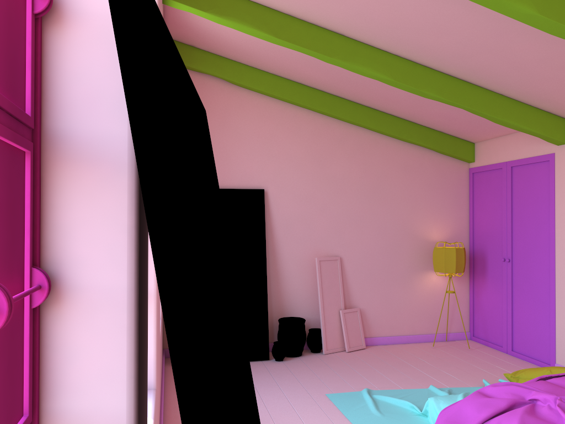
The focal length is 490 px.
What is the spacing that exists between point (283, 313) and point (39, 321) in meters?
5.81

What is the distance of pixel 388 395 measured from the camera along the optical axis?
495 cm

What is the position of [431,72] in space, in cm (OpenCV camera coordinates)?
(158, -154, 518)

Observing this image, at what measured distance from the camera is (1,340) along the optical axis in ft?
2.77

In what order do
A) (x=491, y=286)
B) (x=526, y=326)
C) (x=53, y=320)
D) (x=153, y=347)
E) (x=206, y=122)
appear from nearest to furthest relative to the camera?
(x=53, y=320)
(x=206, y=122)
(x=153, y=347)
(x=526, y=326)
(x=491, y=286)

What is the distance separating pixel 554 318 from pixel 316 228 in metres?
3.11

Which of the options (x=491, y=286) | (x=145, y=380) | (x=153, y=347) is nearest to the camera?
(x=145, y=380)

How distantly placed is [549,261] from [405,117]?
2650 mm

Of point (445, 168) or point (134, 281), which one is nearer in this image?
point (134, 281)

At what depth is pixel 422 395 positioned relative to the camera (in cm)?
496

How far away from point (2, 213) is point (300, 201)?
19.6 feet

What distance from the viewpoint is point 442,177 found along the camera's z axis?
7279 millimetres

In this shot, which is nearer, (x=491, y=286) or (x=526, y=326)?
(x=526, y=326)

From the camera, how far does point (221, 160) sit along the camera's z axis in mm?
6535

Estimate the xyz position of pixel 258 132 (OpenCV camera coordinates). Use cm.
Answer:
(-33, -115, 665)

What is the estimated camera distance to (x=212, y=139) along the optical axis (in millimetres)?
6512

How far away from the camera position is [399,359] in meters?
6.27

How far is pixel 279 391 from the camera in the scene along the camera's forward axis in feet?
16.6

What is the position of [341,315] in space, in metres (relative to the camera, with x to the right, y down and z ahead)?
(0.80, 1.34, 6.70)

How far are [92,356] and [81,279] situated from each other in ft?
0.55

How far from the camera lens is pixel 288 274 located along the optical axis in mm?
6731

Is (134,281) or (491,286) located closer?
(134,281)

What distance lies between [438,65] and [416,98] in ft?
3.43
